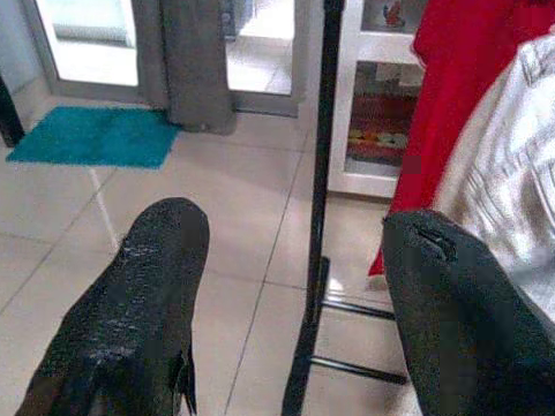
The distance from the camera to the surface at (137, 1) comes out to 129.1 centimetres.
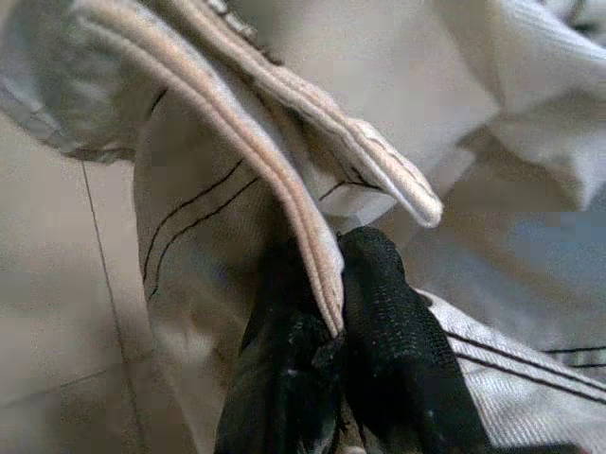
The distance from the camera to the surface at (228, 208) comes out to 9.2 centimetres.
